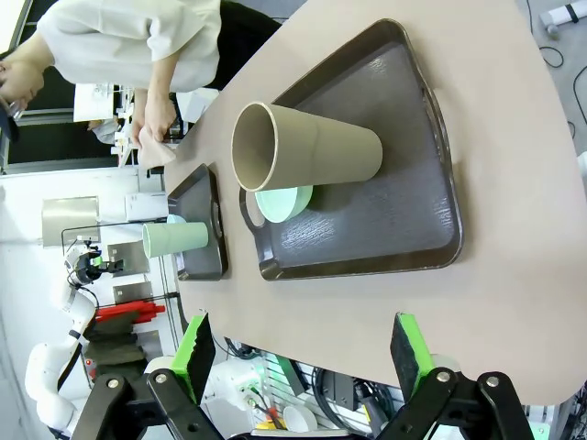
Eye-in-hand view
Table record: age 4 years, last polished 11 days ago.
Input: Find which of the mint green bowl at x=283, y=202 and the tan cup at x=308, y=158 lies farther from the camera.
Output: That would be the mint green bowl.
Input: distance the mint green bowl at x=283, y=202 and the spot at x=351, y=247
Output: It comes to 4.4 inches.
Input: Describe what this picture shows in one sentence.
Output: A tan cup and a mint green bowl sit on a brown tray on a pale table, with a smaller tray, a person and a white robot arm in the background.
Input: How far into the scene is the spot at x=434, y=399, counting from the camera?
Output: Its depth is about 3.1 inches.
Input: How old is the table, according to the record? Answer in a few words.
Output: 4 years
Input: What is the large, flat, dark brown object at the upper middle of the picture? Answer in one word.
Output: Tray
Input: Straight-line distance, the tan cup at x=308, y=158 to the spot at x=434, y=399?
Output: Straight line: 9.8 inches.
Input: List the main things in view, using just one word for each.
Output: Tray, cup, bowl, table, person, gripper
